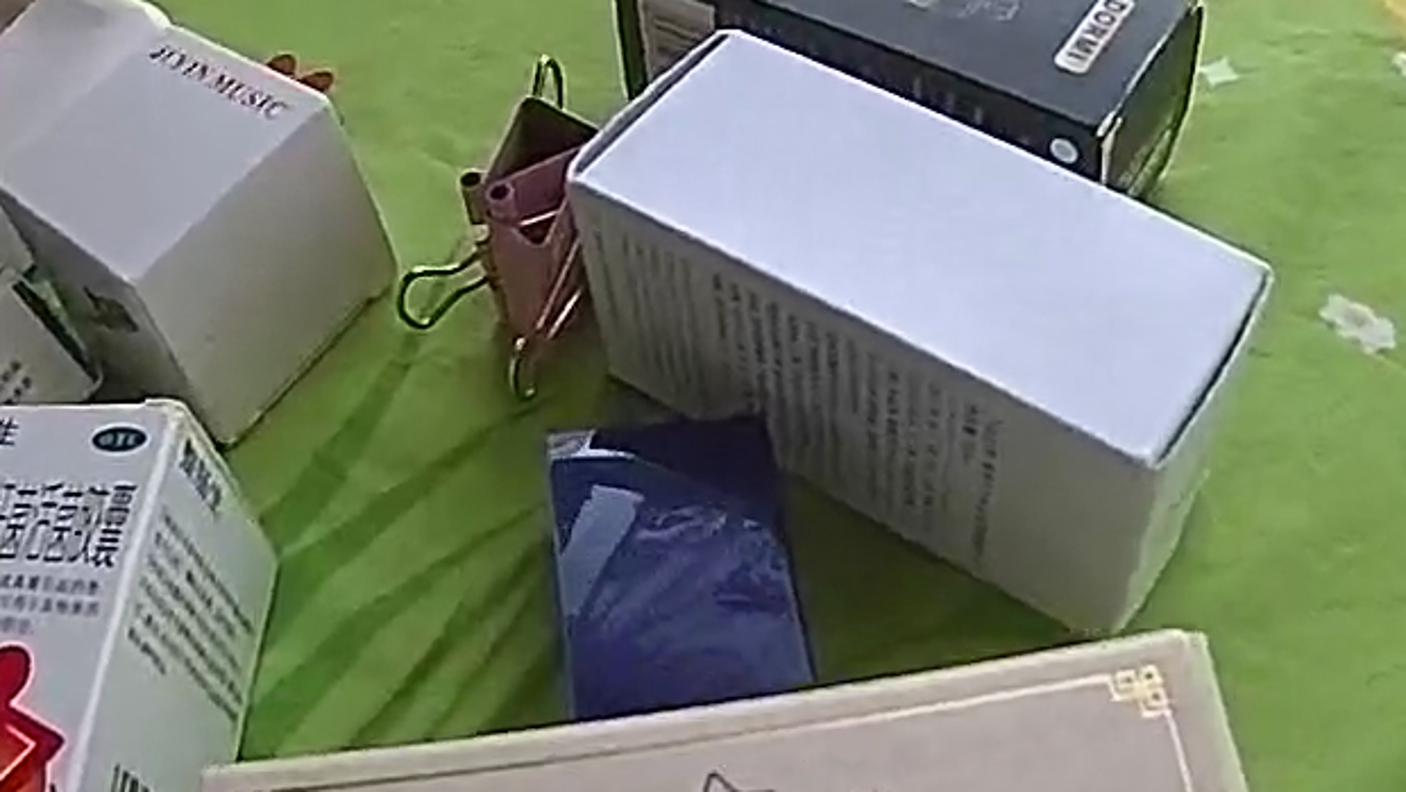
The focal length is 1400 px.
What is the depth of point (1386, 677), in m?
0.17
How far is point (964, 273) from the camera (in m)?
0.16
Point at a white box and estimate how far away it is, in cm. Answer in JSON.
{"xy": [983, 348], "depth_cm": 15.3}
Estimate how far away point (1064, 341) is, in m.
0.15
